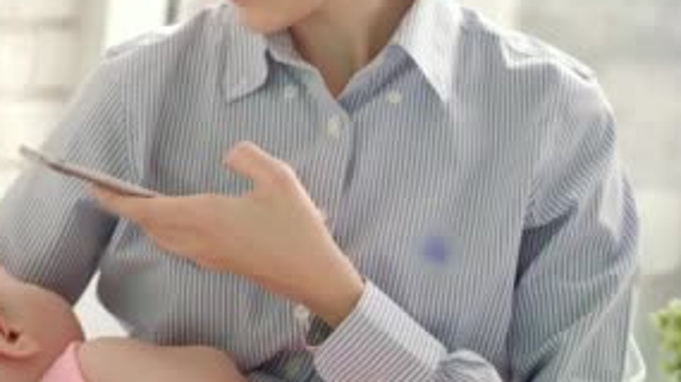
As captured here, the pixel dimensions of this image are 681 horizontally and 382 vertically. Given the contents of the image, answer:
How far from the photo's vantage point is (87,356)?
166 cm

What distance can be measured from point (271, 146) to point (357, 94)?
11 centimetres

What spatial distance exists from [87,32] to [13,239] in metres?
1.02

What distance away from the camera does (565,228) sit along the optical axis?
178cm

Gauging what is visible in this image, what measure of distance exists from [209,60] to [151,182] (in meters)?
0.15

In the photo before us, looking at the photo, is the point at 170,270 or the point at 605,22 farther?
the point at 605,22

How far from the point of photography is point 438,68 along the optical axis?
1800 millimetres

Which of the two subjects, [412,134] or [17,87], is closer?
[412,134]

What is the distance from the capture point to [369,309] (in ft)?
5.33

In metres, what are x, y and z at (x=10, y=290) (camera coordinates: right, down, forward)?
(-0.33, 0.10, 1.70)

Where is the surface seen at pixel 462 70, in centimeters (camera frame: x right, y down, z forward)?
(13, -13, 184)

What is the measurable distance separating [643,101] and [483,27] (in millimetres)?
936

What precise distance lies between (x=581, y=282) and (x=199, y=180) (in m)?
0.43

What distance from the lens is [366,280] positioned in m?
1.67

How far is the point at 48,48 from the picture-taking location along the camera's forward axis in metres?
2.73

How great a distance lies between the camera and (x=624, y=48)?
275 cm

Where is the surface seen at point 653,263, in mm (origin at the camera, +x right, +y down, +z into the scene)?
(510, 118, 2772)

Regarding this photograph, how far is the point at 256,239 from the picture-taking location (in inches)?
63.3

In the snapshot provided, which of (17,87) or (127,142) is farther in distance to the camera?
(17,87)

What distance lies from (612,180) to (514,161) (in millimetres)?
115

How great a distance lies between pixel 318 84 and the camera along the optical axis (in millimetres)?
1811
